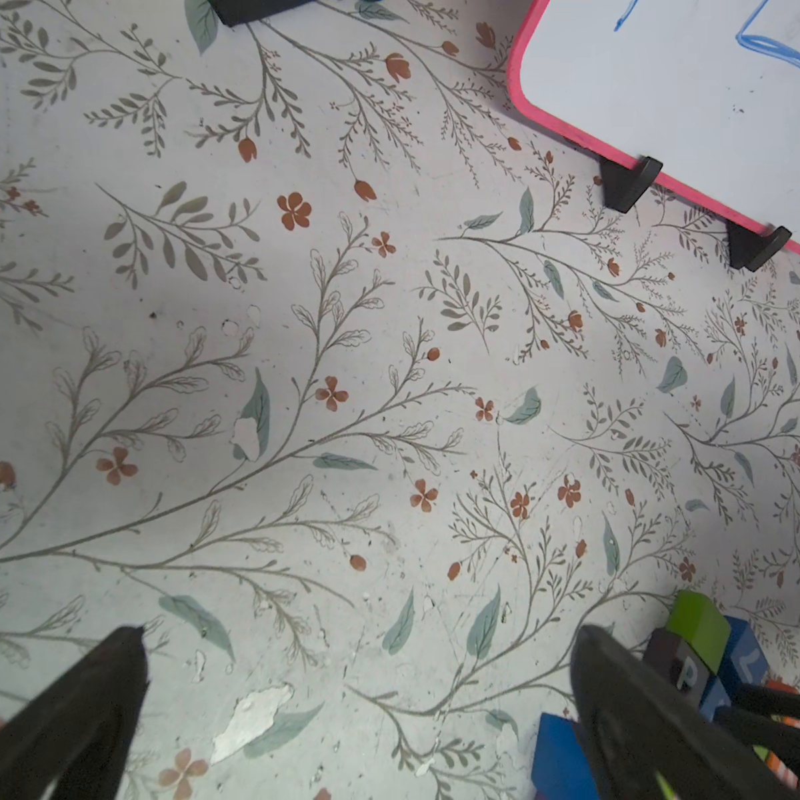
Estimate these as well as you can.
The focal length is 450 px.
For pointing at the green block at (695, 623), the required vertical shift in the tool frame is down.
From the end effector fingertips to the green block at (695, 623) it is 254 mm.
